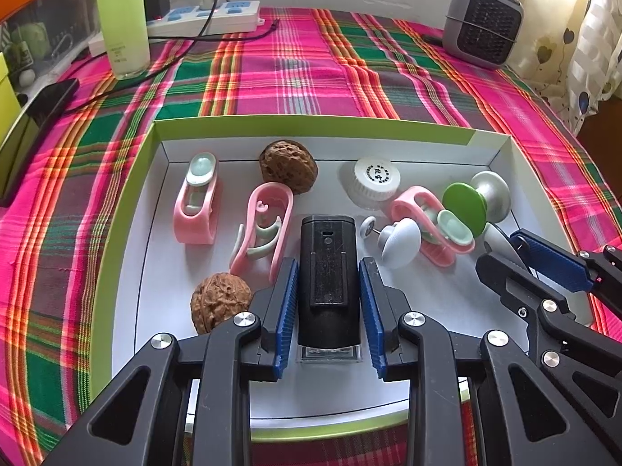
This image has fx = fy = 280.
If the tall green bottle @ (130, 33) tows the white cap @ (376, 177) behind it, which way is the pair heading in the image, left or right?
left
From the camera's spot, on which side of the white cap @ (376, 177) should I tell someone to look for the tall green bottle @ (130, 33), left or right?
left
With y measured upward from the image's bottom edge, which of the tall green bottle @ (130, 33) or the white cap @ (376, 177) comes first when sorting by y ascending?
the white cap
